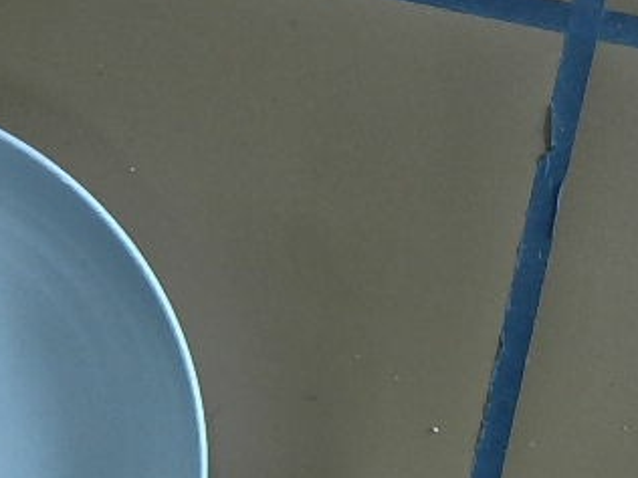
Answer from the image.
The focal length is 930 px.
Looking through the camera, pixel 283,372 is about 31 centimetres away.
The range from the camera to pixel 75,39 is 32 centimetres.
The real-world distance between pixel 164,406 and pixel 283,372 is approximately 4 centimetres.
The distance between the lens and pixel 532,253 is 30 centimetres.
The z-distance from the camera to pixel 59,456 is 31 centimetres.
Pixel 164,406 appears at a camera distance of 30 centimetres.
